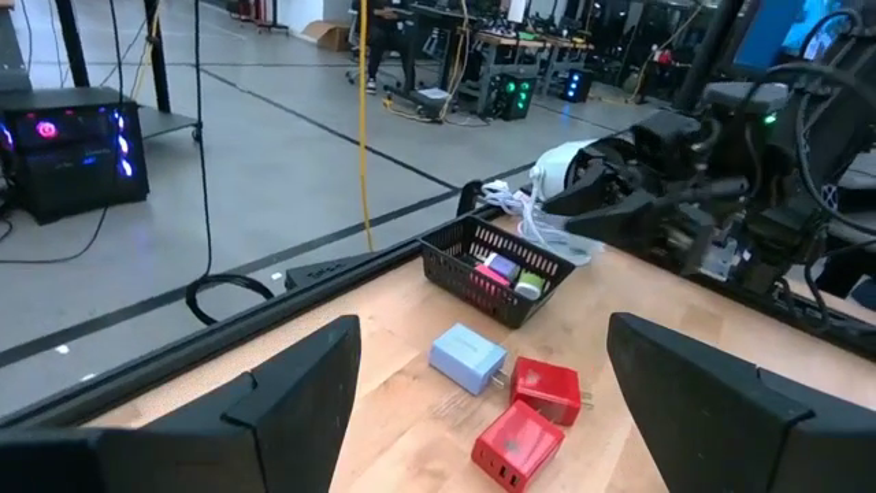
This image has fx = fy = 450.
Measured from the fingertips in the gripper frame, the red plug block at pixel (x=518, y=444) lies 4.5 centimeters to the right, 18.5 centimeters down and 15.7 centimeters forward.
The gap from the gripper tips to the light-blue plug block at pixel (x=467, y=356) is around 29.1 centimeters.
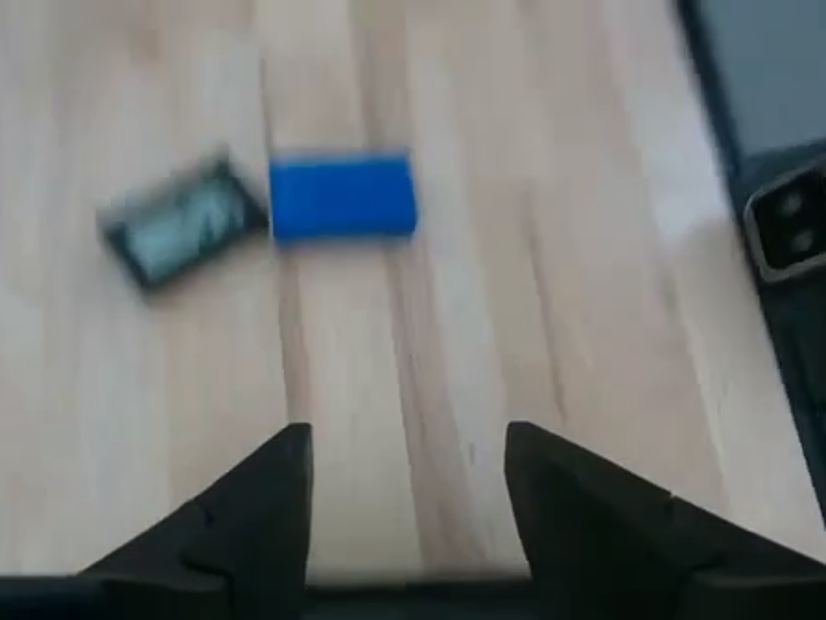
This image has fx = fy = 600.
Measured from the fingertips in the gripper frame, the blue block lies 1.4 centimeters to the left, 2.6 centimeters up and 16.3 centimeters forward.
